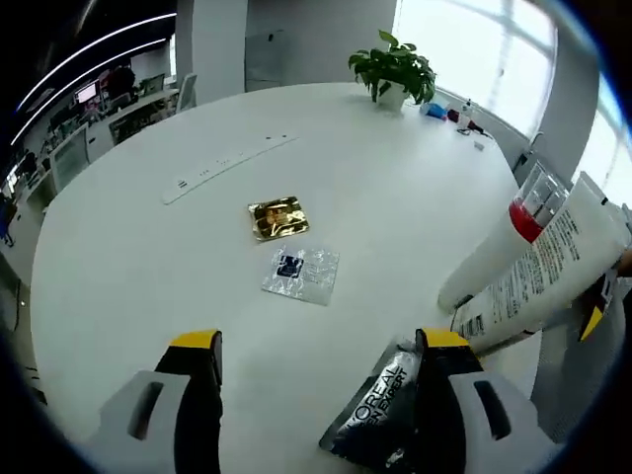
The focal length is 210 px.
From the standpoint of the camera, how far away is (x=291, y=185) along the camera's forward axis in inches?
11.45

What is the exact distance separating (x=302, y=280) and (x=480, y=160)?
0.725 m

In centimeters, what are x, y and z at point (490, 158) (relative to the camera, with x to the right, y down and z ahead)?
(68.8, -31.7, 59.1)

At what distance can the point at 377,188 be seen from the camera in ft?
1.010

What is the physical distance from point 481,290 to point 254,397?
8.00 inches

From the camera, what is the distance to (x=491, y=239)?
5.01 inches

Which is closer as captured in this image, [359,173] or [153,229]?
[153,229]

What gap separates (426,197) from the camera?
0.308m

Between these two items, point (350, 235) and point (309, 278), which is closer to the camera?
point (309, 278)

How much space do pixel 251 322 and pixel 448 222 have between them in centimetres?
29.5

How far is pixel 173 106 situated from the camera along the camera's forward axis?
180.8 cm

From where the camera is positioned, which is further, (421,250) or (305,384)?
(421,250)

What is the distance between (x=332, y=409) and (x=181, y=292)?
0.571 ft

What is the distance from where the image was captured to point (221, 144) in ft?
1.216

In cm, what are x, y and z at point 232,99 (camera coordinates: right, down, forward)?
(-35.8, -56.2, 66.4)

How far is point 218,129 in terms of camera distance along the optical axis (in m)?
0.429

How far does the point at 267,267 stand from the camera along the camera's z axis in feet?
0.662

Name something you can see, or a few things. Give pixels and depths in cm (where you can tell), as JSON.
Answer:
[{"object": "potted plant", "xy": [395, 69], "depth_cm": 55.5}, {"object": "long white strip", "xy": [222, 168], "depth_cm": 31.0}, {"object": "gold sachet", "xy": [276, 217], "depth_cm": 24.4}, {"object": "pump bottle", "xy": [499, 252], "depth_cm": 11.3}, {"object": "tube", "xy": [548, 276]}, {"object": "clear sachet", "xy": [301, 272]}]
